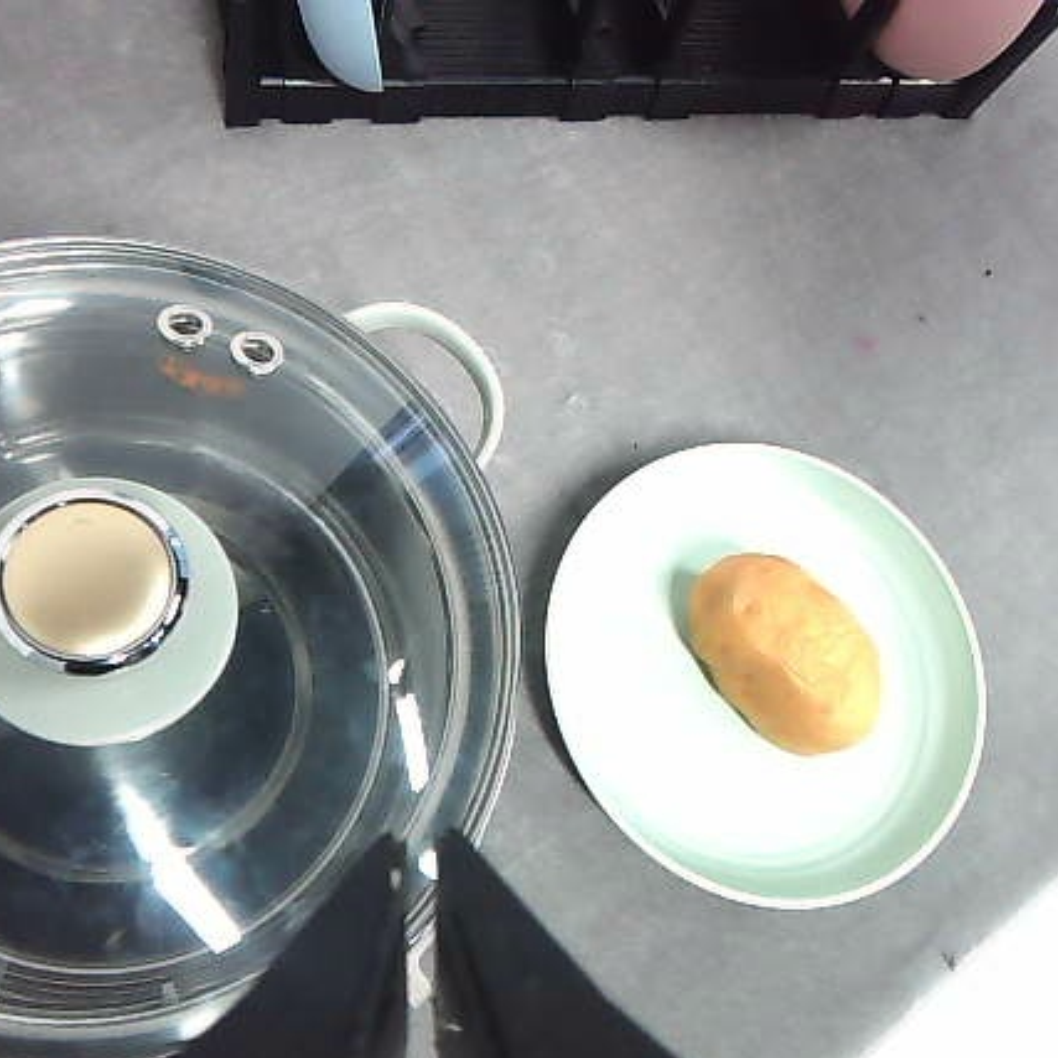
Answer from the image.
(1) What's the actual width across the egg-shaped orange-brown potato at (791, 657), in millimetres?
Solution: approximately 61 mm
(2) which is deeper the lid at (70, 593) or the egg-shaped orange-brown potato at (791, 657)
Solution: the egg-shaped orange-brown potato
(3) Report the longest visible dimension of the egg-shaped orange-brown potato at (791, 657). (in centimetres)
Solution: approximately 9 cm
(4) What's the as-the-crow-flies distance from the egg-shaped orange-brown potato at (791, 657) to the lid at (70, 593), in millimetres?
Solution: approximately 298 mm
